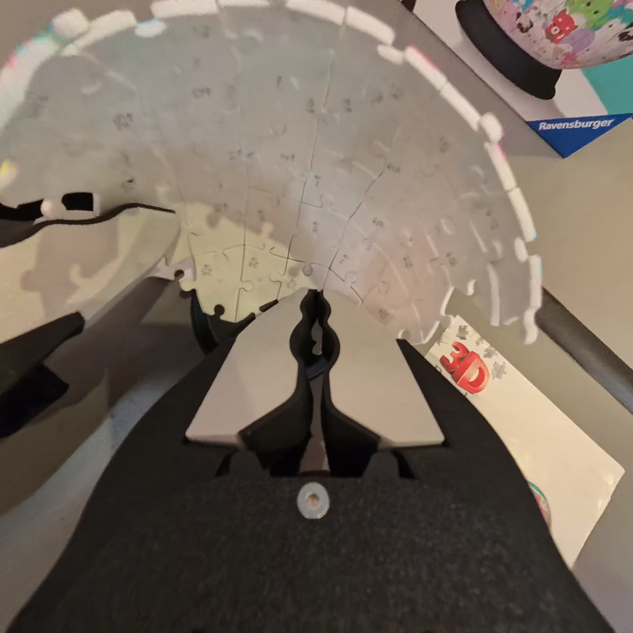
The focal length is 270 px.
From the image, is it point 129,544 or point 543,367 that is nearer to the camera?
point 129,544

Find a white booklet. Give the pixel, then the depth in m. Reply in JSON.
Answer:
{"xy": [530, 445], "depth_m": 0.164}

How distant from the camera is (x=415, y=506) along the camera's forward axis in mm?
49

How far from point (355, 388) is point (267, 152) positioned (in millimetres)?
81

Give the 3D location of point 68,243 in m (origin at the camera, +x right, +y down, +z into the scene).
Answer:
(-0.067, -0.020, 0.072)

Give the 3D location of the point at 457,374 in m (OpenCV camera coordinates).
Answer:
(0.086, 0.035, 0.162)

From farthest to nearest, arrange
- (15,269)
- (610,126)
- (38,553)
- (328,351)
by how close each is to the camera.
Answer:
(610,126) > (38,553) > (328,351) > (15,269)

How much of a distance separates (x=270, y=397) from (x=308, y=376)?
74mm

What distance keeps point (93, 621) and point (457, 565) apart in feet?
0.17

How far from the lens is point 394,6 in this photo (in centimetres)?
18.1

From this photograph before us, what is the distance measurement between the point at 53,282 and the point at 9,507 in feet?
0.45

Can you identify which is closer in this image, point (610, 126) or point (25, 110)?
point (25, 110)

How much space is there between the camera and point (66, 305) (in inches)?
2.69

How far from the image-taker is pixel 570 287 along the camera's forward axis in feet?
0.59

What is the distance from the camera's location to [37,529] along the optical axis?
0.12 metres

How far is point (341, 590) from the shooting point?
39 mm

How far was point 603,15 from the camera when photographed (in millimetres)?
132

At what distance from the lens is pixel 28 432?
0.13m
